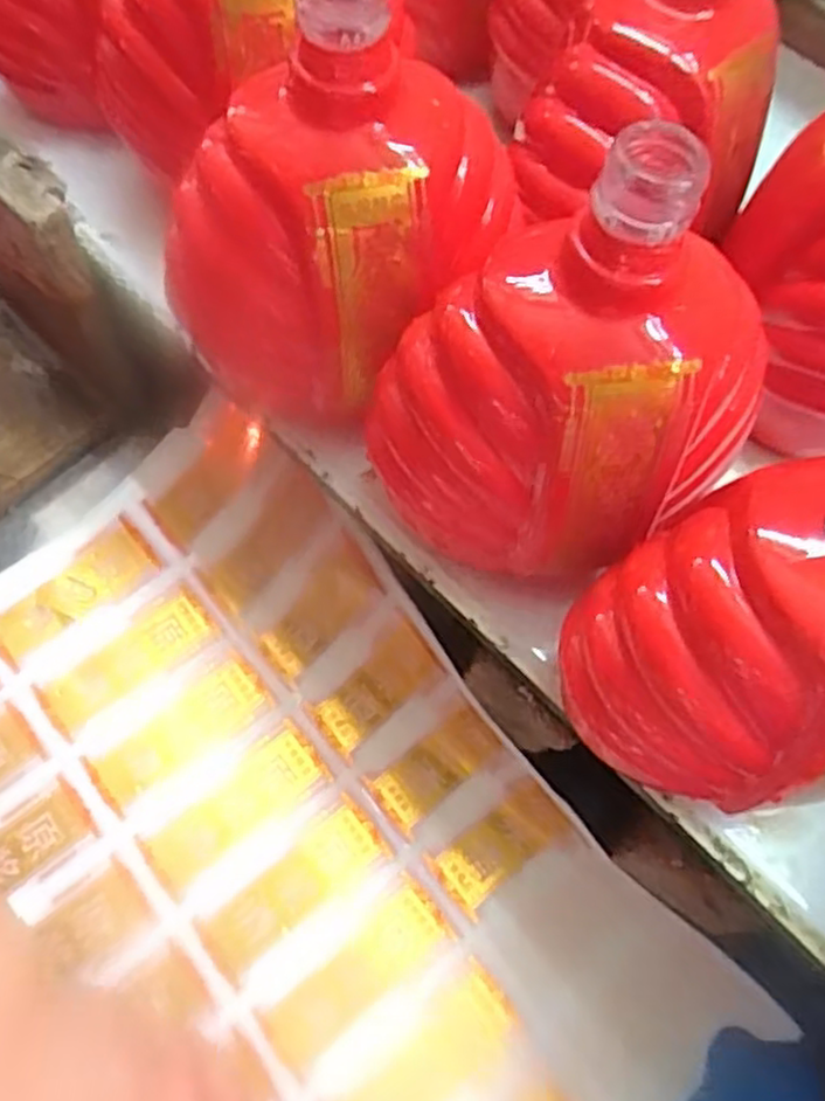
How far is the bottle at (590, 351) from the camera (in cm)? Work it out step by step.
Opposite edges: (372, 464), (708, 153)
True size ≈ 14.0 cm
Size in pixels = √((708 - 372)² + (464 - 153)²) = 458 px
Focal length ≈ 850 px
Depth = focal length · true size / size in pixels = 850 · 14.0 / 458 = 26.0 cm
